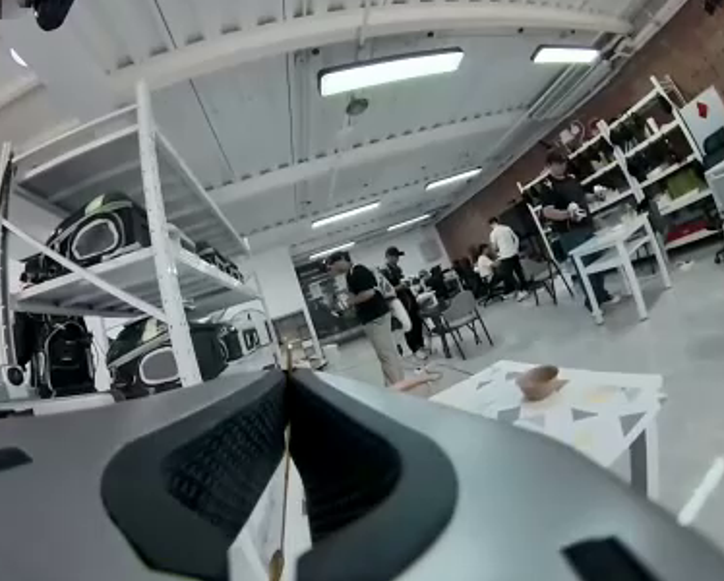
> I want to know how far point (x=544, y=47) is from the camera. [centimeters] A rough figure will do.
Roughly 197 cm from the viewpoint.
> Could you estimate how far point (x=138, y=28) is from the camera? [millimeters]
Roughly 861 mm.
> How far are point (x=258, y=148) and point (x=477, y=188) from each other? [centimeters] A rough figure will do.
approx 438 cm
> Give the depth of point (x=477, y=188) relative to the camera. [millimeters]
Point (x=477, y=188) sits about 5382 mm away.
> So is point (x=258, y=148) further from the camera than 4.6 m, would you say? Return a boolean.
false
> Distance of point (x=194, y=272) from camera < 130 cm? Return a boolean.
true
